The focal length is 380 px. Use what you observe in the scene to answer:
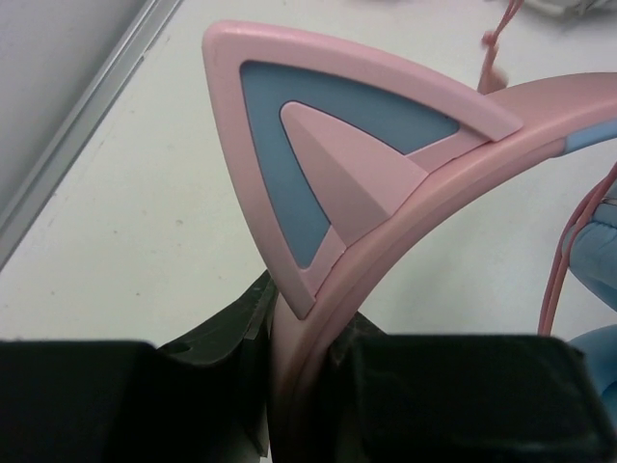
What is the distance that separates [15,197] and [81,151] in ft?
0.36

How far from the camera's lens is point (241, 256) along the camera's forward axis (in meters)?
0.44

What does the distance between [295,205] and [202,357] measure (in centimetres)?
3.1

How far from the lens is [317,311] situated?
68 mm

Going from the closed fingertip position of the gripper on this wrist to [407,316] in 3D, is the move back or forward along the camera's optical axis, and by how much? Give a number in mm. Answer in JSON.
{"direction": "forward", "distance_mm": 267}

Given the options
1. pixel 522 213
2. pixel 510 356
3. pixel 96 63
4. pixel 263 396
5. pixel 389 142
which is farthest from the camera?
pixel 96 63

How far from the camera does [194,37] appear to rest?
0.47m

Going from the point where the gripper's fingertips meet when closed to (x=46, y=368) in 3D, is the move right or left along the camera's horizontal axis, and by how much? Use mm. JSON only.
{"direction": "left", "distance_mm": 17}

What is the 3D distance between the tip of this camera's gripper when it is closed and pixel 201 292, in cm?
31.6

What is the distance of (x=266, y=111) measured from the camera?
56 mm

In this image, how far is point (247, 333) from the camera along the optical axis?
8.5cm

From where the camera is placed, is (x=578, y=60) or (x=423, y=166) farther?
(x=578, y=60)

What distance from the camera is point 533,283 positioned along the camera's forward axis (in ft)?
1.34

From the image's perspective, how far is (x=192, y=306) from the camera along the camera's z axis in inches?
17.23

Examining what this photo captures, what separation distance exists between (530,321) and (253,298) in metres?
0.40

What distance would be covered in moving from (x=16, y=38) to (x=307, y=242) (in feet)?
1.69

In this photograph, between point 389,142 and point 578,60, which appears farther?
point 578,60

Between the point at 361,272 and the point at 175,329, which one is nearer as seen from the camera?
the point at 361,272

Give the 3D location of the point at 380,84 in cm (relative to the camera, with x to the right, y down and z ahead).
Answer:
(1.1, -2.2, 5.4)

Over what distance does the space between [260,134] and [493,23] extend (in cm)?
50.2

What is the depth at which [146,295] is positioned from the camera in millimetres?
443

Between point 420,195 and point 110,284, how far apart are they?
1.536 feet

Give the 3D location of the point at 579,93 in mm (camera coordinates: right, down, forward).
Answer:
(47, -24, 64)

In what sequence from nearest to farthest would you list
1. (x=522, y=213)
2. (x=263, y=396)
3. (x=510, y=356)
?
(x=510, y=356)
(x=263, y=396)
(x=522, y=213)

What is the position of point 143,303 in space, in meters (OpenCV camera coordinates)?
(-0.193, 0.082, 0.443)

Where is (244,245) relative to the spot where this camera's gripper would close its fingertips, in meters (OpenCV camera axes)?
(-0.067, -0.003, 0.290)

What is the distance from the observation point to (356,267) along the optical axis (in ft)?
0.21
